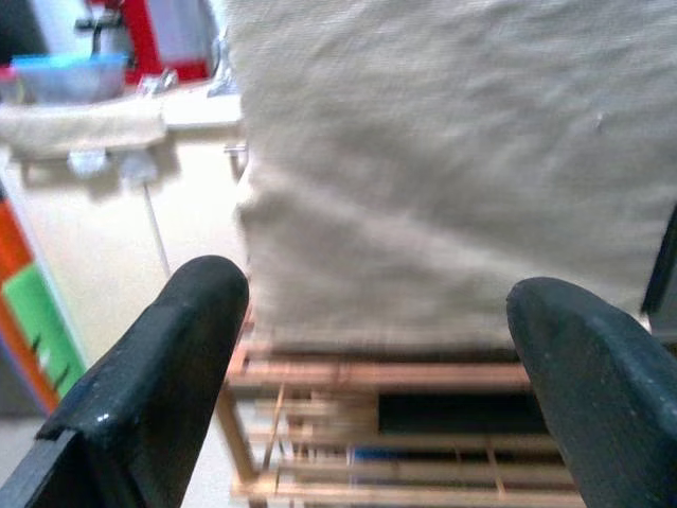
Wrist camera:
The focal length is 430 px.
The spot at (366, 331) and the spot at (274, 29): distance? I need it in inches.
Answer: About 9 in, straight-line.
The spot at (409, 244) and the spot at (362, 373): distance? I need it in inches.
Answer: About 5 in, straight-line.
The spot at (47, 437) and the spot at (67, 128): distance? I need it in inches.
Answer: About 35 in, straight-line.
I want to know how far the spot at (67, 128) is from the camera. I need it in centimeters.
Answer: Roughly 78 cm from the viewpoint.
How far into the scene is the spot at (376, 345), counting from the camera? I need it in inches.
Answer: Maybe 14 in.
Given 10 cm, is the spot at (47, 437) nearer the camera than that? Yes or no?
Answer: yes
